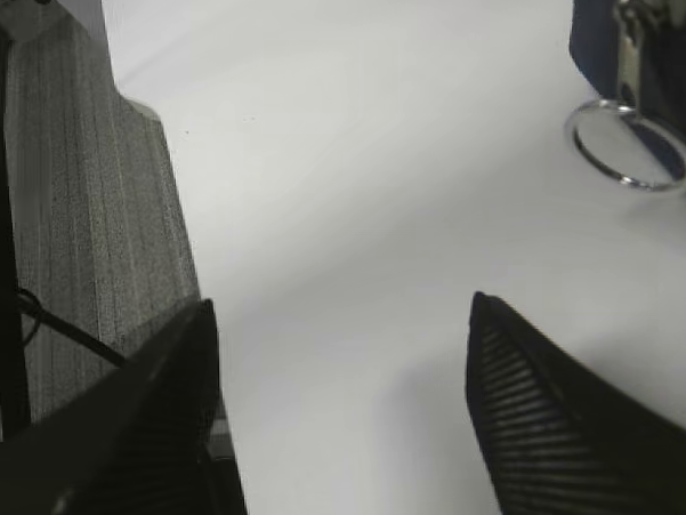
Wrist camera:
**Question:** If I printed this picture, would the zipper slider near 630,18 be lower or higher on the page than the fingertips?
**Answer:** higher

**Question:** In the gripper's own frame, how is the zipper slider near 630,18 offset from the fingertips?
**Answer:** right: 0.059m / up: 0.063m / forward: 0.020m

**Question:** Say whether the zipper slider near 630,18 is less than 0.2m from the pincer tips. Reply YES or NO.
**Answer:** YES

